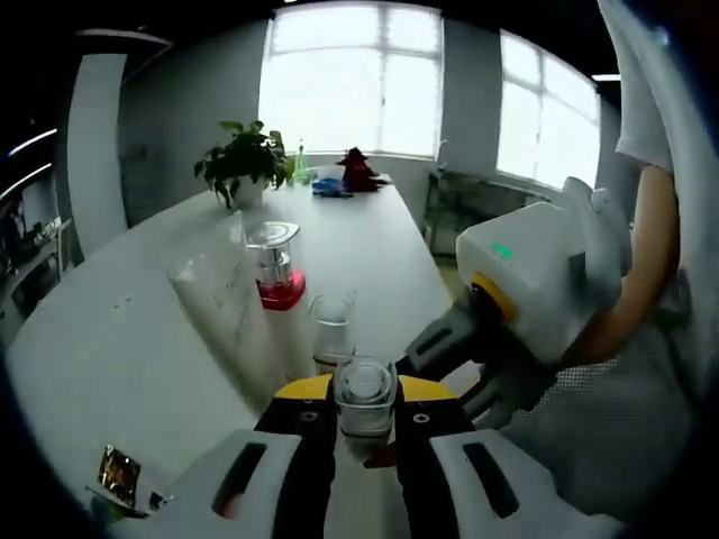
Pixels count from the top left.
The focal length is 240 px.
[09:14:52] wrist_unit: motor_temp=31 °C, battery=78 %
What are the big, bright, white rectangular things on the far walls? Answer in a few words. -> Windows
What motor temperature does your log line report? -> The log line reports a motor temperature of 31 °C.
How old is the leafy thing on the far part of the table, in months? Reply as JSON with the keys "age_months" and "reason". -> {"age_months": null, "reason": "The photo can't show how old it is."}
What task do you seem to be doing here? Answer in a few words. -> Handling clear plastic containers
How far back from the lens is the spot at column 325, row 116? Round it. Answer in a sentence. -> Looking through the camera, the spot at column 325, row 116 is about 6 feet away.
